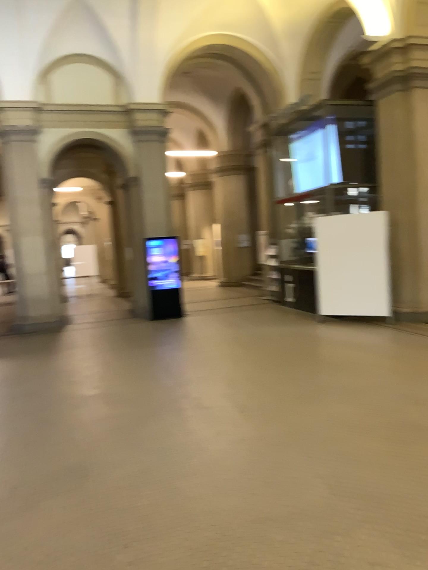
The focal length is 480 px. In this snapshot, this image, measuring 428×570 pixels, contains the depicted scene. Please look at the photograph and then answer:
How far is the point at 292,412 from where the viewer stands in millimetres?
4262

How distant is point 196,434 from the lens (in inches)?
155

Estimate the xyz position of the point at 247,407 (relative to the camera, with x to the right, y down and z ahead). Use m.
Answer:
(0.32, 1.20, 4.45)

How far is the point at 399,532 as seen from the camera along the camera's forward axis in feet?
8.21

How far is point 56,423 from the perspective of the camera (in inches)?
174

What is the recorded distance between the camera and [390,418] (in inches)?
157

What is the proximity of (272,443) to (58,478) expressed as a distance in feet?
5.20

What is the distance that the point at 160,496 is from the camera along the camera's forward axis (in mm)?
3014

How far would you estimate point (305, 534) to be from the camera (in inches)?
99.9

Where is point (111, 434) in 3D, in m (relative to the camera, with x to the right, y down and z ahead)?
(-0.87, 1.33, 4.08)

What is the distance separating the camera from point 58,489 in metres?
3.21

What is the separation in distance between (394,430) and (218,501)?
1.66 meters

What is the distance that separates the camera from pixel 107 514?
9.40ft

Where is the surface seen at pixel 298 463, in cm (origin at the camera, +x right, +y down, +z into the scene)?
(60, 128, 332)
